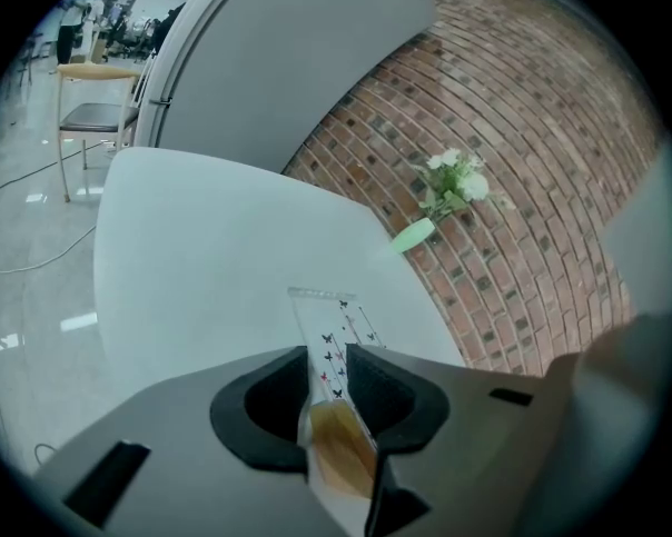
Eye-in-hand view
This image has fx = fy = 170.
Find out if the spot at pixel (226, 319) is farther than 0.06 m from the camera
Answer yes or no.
yes
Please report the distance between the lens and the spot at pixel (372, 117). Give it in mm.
~481 mm
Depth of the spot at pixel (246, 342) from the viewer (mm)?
~100 mm
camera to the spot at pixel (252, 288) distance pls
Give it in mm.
~107 mm
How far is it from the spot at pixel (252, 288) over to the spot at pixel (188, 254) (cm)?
~4.8 cm
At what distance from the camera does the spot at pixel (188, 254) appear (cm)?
~8.4 cm
